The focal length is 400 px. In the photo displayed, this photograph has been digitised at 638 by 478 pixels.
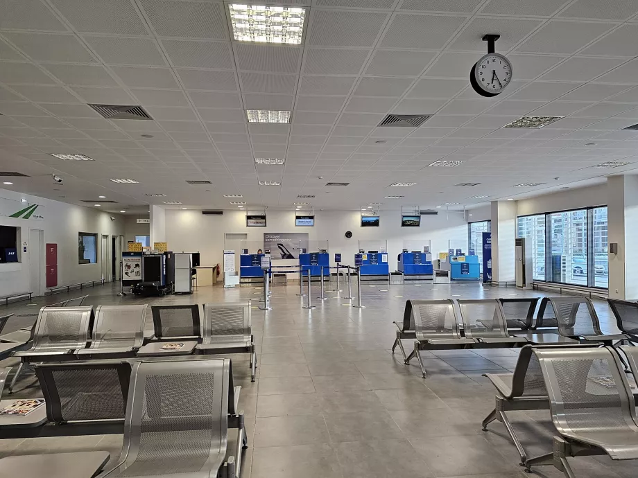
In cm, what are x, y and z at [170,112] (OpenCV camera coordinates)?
(-189, -161, 503)

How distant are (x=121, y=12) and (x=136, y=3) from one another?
19 cm

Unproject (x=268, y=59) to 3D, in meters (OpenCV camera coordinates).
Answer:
(-0.47, -1.64, 3.61)

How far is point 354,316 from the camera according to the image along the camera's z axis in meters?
8.76

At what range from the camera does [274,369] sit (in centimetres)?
491

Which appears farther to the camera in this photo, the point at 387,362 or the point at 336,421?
the point at 387,362

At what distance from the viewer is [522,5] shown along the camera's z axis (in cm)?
282

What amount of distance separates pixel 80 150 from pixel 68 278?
10763mm

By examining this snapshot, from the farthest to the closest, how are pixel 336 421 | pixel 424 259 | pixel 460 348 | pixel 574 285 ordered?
pixel 424 259 > pixel 574 285 > pixel 460 348 > pixel 336 421

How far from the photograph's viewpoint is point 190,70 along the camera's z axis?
3.80m

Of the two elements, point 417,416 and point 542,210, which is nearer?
point 417,416

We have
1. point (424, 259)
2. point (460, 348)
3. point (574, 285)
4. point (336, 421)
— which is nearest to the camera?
point (336, 421)

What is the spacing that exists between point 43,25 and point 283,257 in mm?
16729

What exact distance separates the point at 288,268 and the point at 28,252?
9.85m

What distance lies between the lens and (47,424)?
2.39m

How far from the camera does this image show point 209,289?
50.7ft

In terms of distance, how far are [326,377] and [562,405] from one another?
103 inches

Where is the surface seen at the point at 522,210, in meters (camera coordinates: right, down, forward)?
(8.02, -1.11, 15.56)

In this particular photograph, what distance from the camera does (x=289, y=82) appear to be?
4121mm

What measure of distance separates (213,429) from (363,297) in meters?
10.3

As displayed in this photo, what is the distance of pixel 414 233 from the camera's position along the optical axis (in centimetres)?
2058

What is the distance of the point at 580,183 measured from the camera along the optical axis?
11.5 meters

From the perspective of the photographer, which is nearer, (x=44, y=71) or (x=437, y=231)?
(x=44, y=71)
